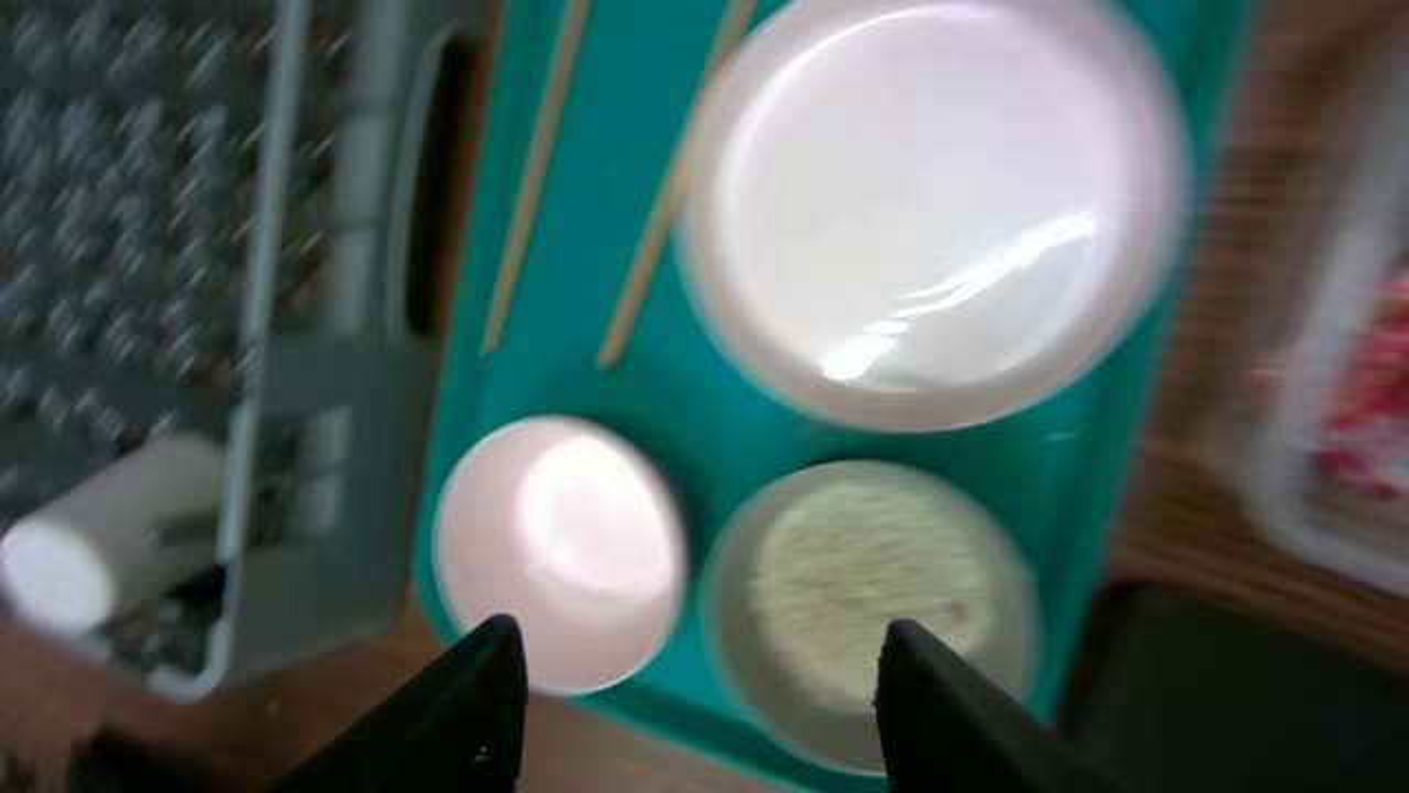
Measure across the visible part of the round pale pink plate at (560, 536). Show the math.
Actual size ~ 12.1 cm
Opposite edges: (456, 467), (668, 635)
Size in pixels = sqrt((668 - 456)**2 + (635 - 467)**2) = 270 px
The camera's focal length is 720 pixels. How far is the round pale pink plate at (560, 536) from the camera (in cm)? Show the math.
Distance from the camera = focal length * actual size / size in pixels = 720 * 12.1 / 270 = 32.3 cm
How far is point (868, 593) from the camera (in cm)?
30.0
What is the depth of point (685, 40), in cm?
32.7
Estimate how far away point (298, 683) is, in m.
0.424
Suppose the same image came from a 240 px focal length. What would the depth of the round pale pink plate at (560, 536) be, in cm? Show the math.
Distance from the camera = focal length * actual size / size in pixels = 240 * 12.1 / 270 = 10.8 cm
